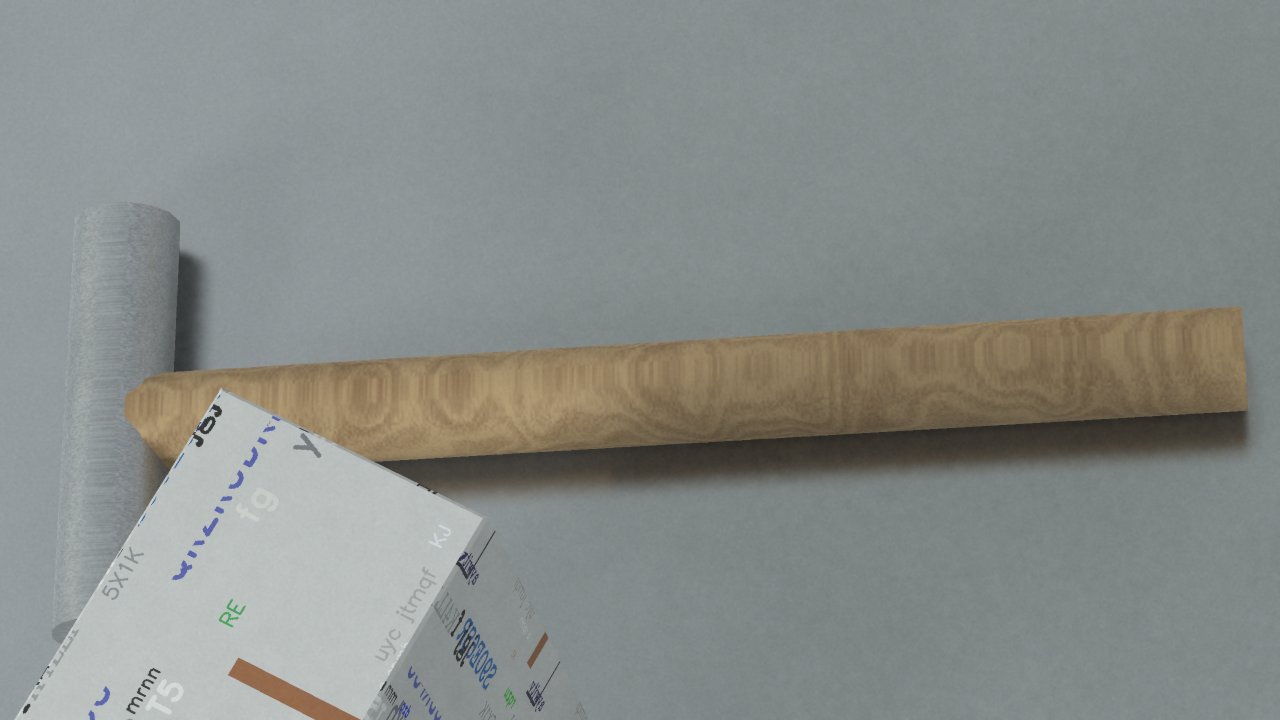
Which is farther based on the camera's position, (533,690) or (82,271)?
(82,271)

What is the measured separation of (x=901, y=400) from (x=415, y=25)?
176 mm

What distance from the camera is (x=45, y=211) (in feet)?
3.68

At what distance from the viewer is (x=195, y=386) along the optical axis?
3.505 ft

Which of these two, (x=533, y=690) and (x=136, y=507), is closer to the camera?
(x=533, y=690)

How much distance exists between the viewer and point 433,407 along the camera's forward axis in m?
1.06

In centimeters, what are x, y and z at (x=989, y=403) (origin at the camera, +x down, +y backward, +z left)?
(1.0, -104.1, -8.3)

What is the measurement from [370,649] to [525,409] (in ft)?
0.56

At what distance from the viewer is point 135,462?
1063 millimetres

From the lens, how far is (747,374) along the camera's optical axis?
41.21 inches

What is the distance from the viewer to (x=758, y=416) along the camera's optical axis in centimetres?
104.8

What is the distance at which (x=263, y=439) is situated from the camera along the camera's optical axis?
3.003ft

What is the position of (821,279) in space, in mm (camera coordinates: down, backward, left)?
(-20, -1082, -45)

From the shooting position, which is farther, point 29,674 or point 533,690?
point 29,674

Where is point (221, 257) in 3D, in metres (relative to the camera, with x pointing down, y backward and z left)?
(-0.026, -1.109, 0.106)

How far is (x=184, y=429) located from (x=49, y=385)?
2.12 inches

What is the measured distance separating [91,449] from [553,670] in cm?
14.9

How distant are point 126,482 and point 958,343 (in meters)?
0.20

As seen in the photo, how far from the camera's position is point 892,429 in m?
1.05

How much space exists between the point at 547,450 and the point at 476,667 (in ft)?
0.45

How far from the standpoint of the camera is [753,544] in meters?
1.06
